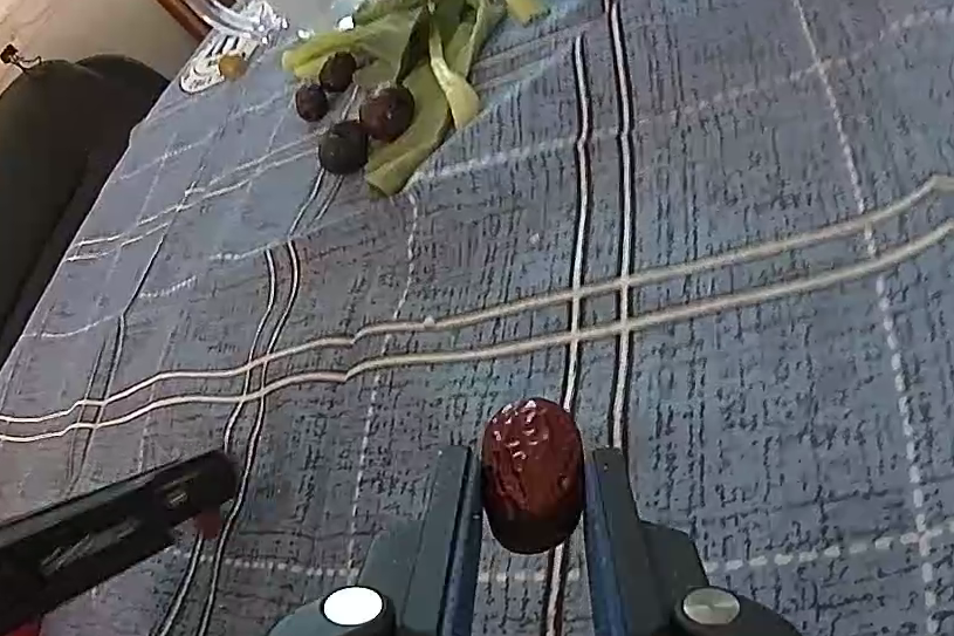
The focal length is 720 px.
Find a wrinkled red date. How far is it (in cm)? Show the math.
Pixel: (528, 449)
Opposite edges: (529, 398), (538, 551)
Span in the image = sqrt((538 - 529)**2 + (551 - 398)**2) = 153 px
Actual span ~ 2.6 cm
Depth = focal length * actual span / span in the image = 720 * 2.6 / 153 = 12.2 cm
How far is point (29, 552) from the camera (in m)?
0.119
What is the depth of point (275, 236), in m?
0.336
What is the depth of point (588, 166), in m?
0.244
